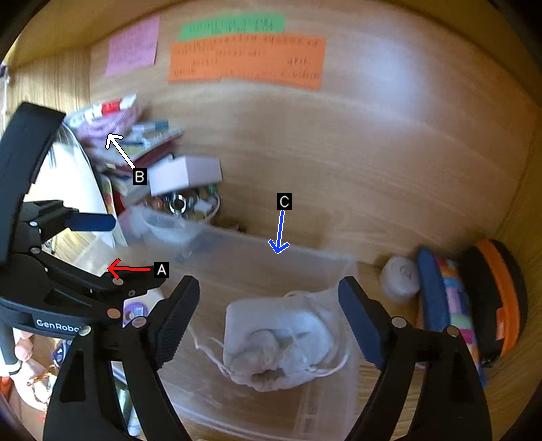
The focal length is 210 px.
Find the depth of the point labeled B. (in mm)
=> 194mm
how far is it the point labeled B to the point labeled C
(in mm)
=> 256mm
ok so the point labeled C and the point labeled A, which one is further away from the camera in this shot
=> the point labeled A
